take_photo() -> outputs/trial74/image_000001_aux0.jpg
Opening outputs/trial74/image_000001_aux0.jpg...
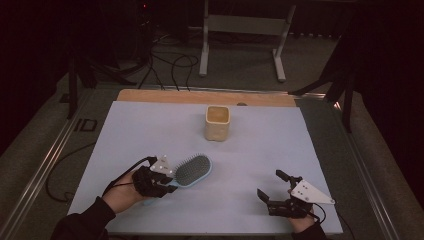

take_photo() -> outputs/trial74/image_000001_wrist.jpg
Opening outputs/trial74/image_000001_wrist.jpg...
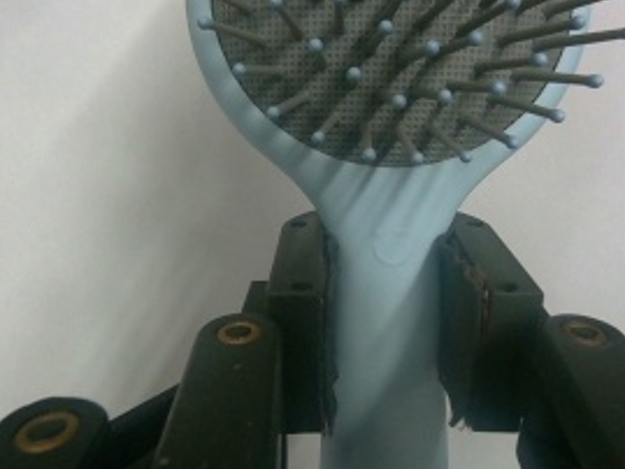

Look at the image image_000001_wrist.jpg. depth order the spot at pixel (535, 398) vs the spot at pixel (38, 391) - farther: The spot at pixel (38, 391)
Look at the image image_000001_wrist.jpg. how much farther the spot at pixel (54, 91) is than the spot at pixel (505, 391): 11.4 centimetres
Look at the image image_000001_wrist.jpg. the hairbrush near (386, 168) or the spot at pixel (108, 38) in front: The hairbrush near (386, 168)
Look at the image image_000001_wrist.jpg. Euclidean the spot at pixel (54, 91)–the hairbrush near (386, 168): 15.5 centimetres
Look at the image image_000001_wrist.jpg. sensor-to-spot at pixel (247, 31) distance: 8.3 centimetres
